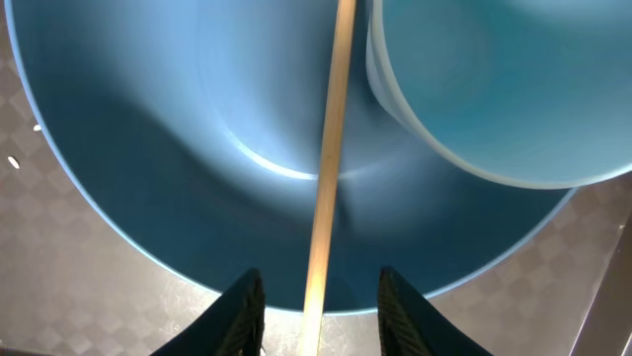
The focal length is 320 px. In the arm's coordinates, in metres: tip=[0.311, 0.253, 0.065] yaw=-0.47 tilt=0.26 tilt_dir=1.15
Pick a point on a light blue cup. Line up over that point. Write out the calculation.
Light blue cup: pixel (501, 73)
Spot straight below the gripper: (313, 264)
Gap right in the image ≈ 0.079 m
Gap up in the image ≈ 0.072 m
Image right, in the arm's axes = (cos(yaw), sin(yaw)) = (cos(-0.47), sin(-0.47)) = (0.892, -0.453)
Image up, in the arm's axes = (-sin(yaw), cos(yaw)) = (0.453, 0.892)
Move = gap right × image right + gap up × image up = 0.079 × (0.892, -0.453) + 0.072 × (0.453, 0.892) = (0.103, 0.028) m
New position = tip + move = (0.311, 0.253) + (0.103, 0.028) = (0.414, 0.281) m
Length of the move = √(0.103² + 0.028²) = 0.107 m
Lined up to begin with (within 0.02 m)? 0.107 ≥ 0.02, so no
